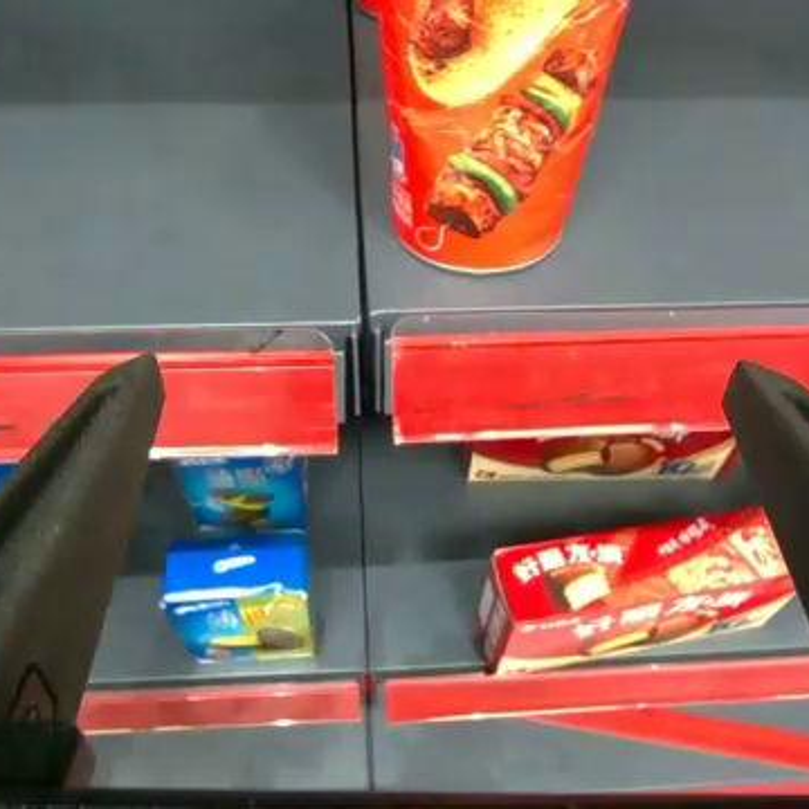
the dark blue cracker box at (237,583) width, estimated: 10 cm
